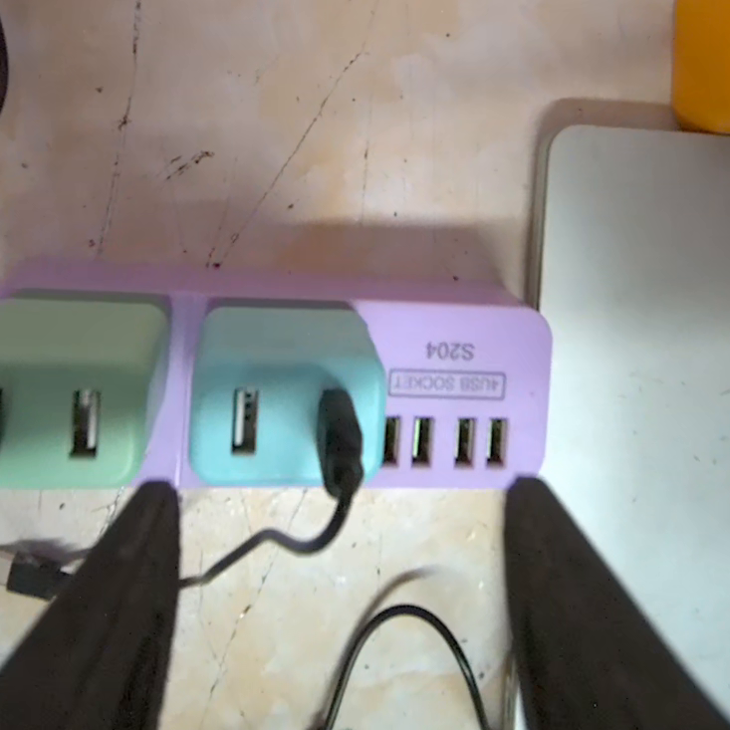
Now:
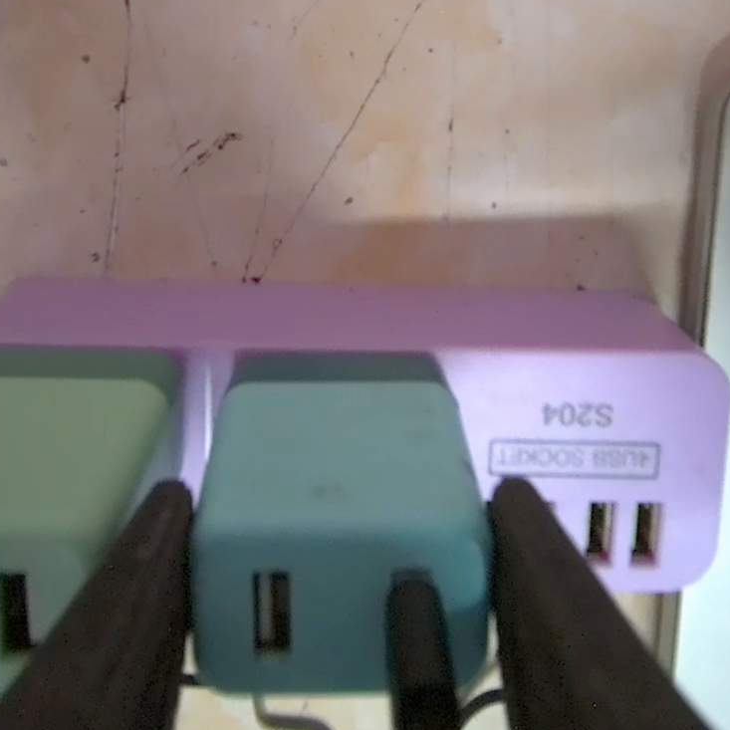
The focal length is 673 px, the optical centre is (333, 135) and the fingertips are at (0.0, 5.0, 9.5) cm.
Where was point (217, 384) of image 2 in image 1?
[197, 315]
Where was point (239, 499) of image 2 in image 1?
[225, 348]
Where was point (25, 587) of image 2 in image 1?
[90, 406]
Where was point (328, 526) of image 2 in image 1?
[284, 360]
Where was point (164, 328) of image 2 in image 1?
[155, 283]
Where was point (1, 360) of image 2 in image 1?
[36, 295]
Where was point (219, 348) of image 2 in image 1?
[196, 296]
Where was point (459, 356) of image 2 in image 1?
[369, 305]
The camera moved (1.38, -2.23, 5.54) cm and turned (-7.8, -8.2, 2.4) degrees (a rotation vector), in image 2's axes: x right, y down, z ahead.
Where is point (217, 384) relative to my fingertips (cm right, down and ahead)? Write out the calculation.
Match in image 1: (197, 315)
Lens distortion: small
Without the rotation = (197, 315) rotated by (7.8, 8.2, -2.4) degrees = (303, 221)
Disparity in y = 221 - 384 = -163 px
Pixels from centre = 221 - 135 = 86 px
Depth = (focal length * move down - pixels from centre * move ahead) / disparity = (673 * (-2.23) - 86 * 5.54) / (-163) = (-1500.79 - 476.44) / (-163) = -1977.23 / (-163) = 12.1 cm
Right of the camera ~ -2.1 cm
Down from the camera ~ 4.2 cm
Offset = (right, down, depth) - fingertips = (-2.1, 4.2, 12.1) - (0.0, 5.0, 9.5) = (-2.1, -0.8, 2.6) cm
Would closing now pinch that exact spot? no
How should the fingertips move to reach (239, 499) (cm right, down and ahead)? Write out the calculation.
Match in image 1: (225, 348)
Lens distortion: small
Without the rotation = (225, 348) rotated by (7.8, 8.2, -2.4) degrees = (331, 251)
Disparity in y = 251 - 499 = -248 px
Pixels from centre = 251 - 135 = 116 px
Depth = (focal length * move down - pixels from centre * move ahead) / disparity = (673 * (-2.23) - 116 * 5.54) / (-248) = (-1500.79 - 642.64) / (-248) = -2143.43 / (-248) = 8.6 cm
Right of the camera ~ -1.2 cm
Down from the camera ~ 4.4 cm
Offset = (right, down, depth) - fingertips = (-1.2, 4.4, 8.6) - (0.0, 5.0, 9.5) = (-1.2, -0.6, -0.9) cm
Would closing now pinch that exact spot? maybe
